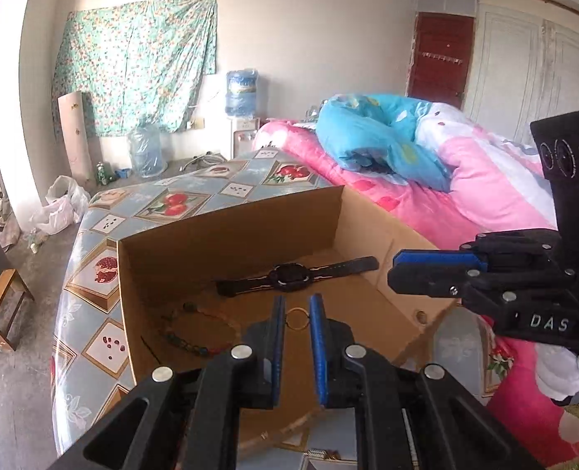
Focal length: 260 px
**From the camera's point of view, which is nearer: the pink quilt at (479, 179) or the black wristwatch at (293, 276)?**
the black wristwatch

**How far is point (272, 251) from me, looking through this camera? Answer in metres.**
0.339 metres

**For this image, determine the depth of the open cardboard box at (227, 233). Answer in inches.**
11.2 inches

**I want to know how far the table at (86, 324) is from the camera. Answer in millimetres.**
236 millimetres

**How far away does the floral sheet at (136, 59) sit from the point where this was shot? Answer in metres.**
1.273 metres

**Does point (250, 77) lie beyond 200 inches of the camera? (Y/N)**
N

